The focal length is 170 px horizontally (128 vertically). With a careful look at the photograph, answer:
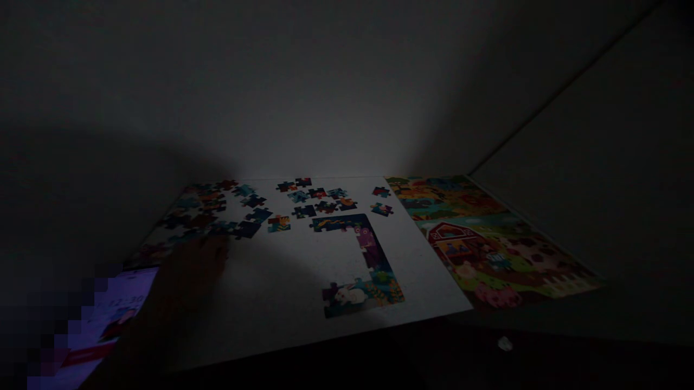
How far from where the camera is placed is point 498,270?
1.120 feet

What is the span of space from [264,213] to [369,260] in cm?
27.3

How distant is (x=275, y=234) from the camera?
360 mm

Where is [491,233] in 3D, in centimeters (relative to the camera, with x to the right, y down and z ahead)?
(36.7, 12.6, 42.0)

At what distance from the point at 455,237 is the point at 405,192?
0.654 ft

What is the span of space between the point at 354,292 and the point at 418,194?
0.383 meters

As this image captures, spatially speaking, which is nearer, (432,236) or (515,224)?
(432,236)

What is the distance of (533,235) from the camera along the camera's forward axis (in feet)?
1.422

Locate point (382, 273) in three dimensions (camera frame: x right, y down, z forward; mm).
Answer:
(71, 190, 313)

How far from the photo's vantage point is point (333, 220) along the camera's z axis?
1.316 ft

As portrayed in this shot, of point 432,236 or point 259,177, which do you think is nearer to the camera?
point 432,236

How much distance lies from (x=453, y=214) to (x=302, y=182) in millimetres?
441

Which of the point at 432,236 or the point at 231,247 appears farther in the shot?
the point at 432,236

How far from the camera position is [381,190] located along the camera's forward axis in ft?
1.669

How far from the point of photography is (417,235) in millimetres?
388

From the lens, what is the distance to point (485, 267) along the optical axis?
1.127 ft

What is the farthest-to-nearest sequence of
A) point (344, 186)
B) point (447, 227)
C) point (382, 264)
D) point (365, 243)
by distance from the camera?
point (344, 186)
point (447, 227)
point (365, 243)
point (382, 264)

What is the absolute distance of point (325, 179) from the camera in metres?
0.531

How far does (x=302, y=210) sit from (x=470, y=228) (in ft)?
1.393

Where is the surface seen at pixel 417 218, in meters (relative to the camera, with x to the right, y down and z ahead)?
(0.188, 0.077, 0.432)

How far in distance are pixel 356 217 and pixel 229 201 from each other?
323 millimetres

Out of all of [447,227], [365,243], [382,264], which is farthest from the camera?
[447,227]

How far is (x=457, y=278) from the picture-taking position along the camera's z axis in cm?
31.9
